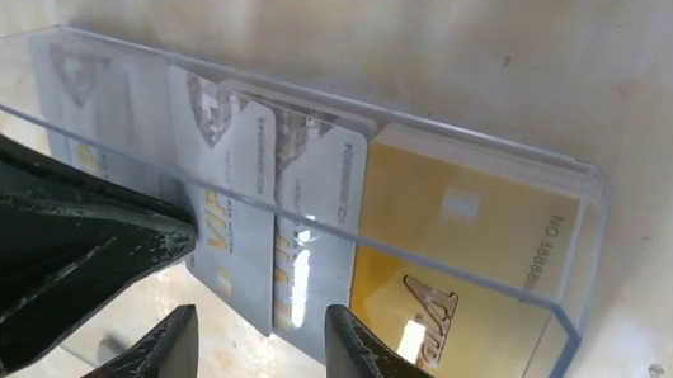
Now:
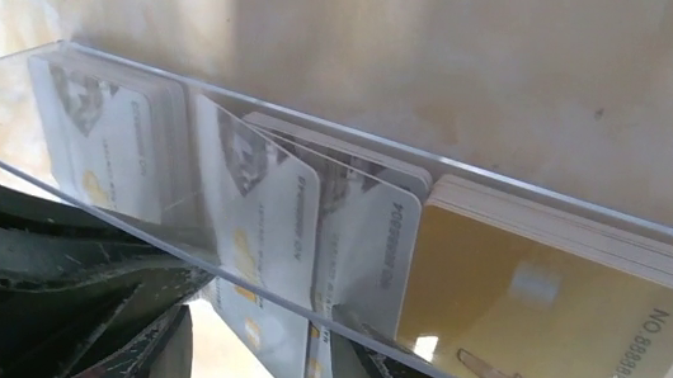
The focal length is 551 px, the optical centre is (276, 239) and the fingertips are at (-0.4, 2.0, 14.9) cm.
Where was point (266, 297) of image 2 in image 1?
[235, 241]
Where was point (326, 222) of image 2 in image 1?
[290, 168]
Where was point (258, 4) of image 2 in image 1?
out of view
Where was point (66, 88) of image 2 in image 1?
[64, 64]
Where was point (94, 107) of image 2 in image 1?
[88, 79]
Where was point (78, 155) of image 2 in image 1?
[72, 126]
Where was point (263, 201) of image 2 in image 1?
[229, 149]
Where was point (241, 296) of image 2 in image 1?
[213, 247]
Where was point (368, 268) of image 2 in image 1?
[326, 206]
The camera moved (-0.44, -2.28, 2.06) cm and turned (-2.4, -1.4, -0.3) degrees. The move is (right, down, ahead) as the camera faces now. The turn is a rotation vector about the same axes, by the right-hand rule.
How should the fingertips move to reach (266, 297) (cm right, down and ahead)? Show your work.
Same point in image 1: (235, 241)
Lens distortion: small
With the camera's turn undone = (235, 241) rotated by (2.4, 1.4, 0.3) degrees = (249, 218)
Disparity in y = 218 - 297 = -79 px
Pixels from centre = 218 - 239 = -21 px
Depth = (focal length · move down - pixels from centre · move ahead) / disparity = (551 · (-2.28) - (-21) · 2.06) / (-79) = (-1256.28 - (-43.26)) / (-79) = -1213.02 / (-79) = 15.4 cm
Right of the camera = (x - centre x) · depth / focal length = (266 - 276) · 15.4 / 551 = -0.3 cm
Down from the camera = (y - centre y) · depth / focal length = (297 - 239) · 15.4 / 551 = 1.6 cm
From the fingertips = (right, down, depth) - fingertips = (-0.3, 1.6, 15.4) - (-0.4, 2.0, 14.9) = (0.1, -0.4, 0.5) cm
Is that point where the fingertips would close? maybe
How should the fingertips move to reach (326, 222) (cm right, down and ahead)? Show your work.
Same point in image 1: (290, 168)
Lens distortion: small
With the camera's turn undone = (290, 168) rotated by (2.4, 1.4, 0.3) degrees = (304, 144)
Disparity in y = 144 - 222 = -78 px
Pixels from centre = 144 - 239 = -95 px
Depth = (focal length · move down - pixels from centre · move ahead) / disparity = (551 · (-2.28) - (-95) · 2.06) / (-78) = (-1256.28 - (-195.7)) / (-78) = -1060.58 / (-78) = 13.6 cm
Right of the camera = (x - centre x) · depth / focal length = (326 - 276) · 13.6 / 551 = 1.2 cm
Down from the camera = (y - centre y) · depth / focal length = (222 - 239) · 13.6 / 551 = -0.4 cm
From the fingertips = (right, down, depth) - fingertips = (1.2, -0.4, 13.6) - (-0.4, 2.0, 14.9) = (1.6, -2.4, -1.3) cm
Is that point where the fingertips would close? no
